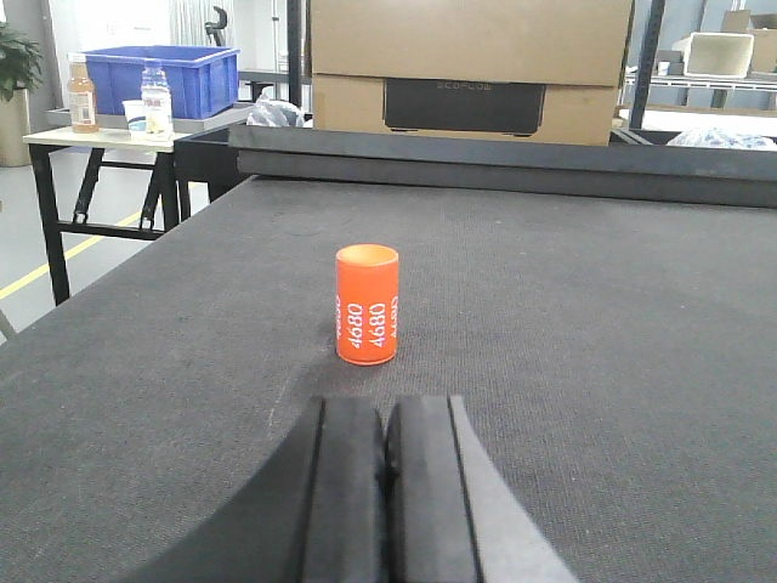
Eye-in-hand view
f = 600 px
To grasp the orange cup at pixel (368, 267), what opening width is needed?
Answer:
Just about 4.3 centimetres.
